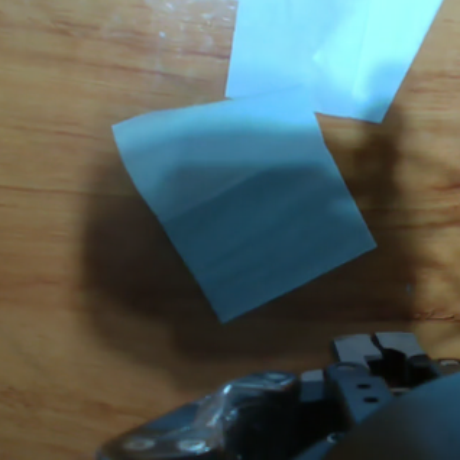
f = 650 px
Q1. open gripper how much for the napkin at <227, 161>?
A1. Approx. 116 millimetres

Q2. Give the depth of the napkin at <227, 161> relative to the camera.
A2. Approx. 409 millimetres

